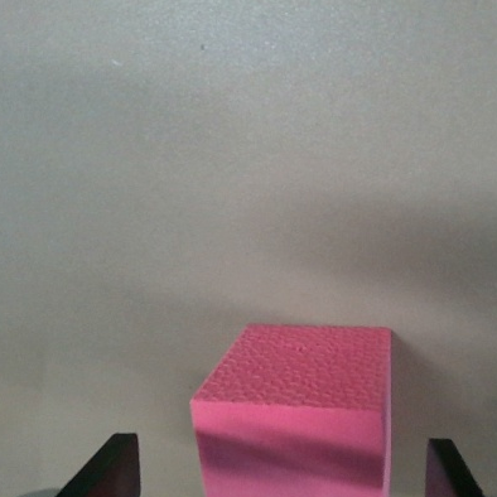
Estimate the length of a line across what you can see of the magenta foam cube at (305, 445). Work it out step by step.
Real size: about 6.0 cm
Endpoints: (198, 443), (389, 447)
Apparent size = sqrt((389 - 198)^2 + (447 - 443)^2) = 191 px
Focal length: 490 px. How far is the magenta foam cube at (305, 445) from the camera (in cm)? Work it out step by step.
Depth = focal length * real size / apparent size = 490 * 6.0 / 191 = 15.4 cm
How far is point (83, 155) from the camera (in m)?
0.194
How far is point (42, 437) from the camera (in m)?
0.240
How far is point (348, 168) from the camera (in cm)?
17.9
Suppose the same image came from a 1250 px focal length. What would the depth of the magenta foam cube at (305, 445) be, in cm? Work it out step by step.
Depth = focal length * real size / apparent size = 1250 * 6.0 / 191 = 39.3 cm
